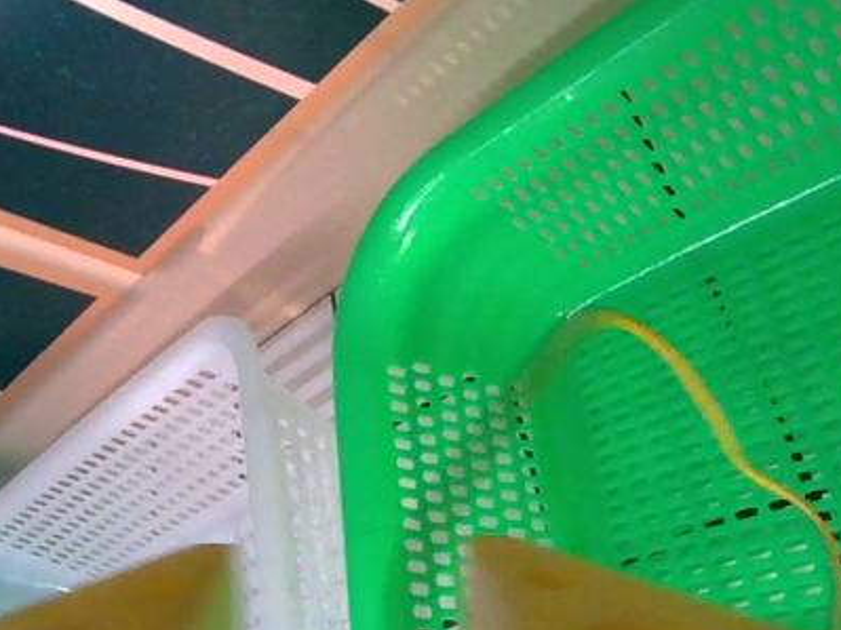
Would you be wrong to say the white basket at 142,483 is in neither the centre nor the left of the picture?

yes

Would cropping away the right half of this picture keep the part of the white basket at 142,483 in view?

yes

